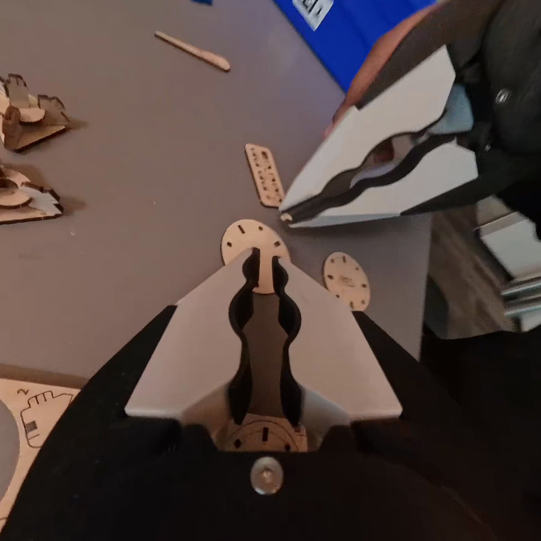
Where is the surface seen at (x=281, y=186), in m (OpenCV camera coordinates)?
(0.009, -0.068, 0.232)

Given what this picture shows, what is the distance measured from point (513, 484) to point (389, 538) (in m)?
0.192

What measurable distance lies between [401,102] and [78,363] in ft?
0.600

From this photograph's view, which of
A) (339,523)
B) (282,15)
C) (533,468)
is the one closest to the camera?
(339,523)

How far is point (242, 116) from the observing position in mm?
235

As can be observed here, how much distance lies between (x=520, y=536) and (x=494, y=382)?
20.8cm

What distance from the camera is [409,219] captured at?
34.8 cm

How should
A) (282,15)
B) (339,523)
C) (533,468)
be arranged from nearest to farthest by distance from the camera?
(339,523) → (533,468) → (282,15)

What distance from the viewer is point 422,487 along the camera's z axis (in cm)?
4.7

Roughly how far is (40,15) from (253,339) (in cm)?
21.7

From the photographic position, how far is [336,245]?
0.802 feet

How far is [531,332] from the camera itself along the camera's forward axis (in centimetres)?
22.4

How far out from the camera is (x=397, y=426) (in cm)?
6.1

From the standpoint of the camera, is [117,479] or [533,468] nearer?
[117,479]

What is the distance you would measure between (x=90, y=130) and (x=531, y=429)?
314 millimetres

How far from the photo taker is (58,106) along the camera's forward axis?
136mm

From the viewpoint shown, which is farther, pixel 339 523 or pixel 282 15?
pixel 282 15

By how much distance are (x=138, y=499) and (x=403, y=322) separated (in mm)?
260

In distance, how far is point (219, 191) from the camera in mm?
192

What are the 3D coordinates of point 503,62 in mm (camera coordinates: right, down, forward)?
(98, -88, 123)

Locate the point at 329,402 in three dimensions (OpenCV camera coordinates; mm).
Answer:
(14, 31, 65)

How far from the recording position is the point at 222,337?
8.3 centimetres
